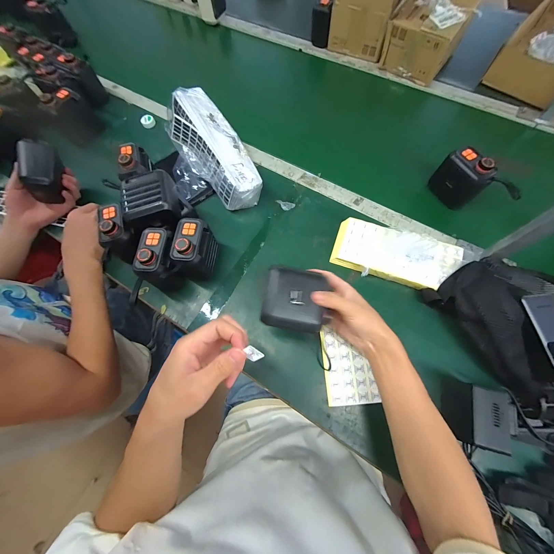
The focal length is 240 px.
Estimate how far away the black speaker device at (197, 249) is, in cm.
43.3
